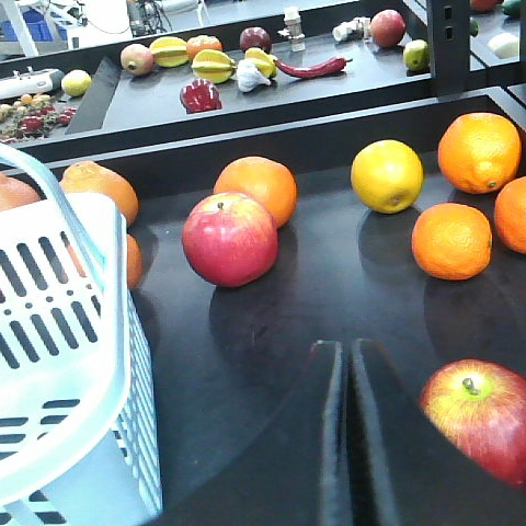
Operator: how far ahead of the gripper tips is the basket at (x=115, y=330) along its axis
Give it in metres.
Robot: The basket at (x=115, y=330): 0.153 metres.
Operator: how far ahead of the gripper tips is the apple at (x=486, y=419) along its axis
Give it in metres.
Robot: The apple at (x=486, y=419): 0.145 metres.
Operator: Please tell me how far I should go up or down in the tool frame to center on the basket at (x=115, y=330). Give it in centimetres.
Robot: Go 7.4 centimetres down.
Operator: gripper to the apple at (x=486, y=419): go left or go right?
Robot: The answer is right.
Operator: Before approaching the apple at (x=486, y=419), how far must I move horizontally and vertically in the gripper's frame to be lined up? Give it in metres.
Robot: It's 0.081 metres right and 0.127 metres down in the gripper's frame.
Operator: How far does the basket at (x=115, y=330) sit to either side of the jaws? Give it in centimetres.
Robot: My estimate is 11.8 centimetres left.
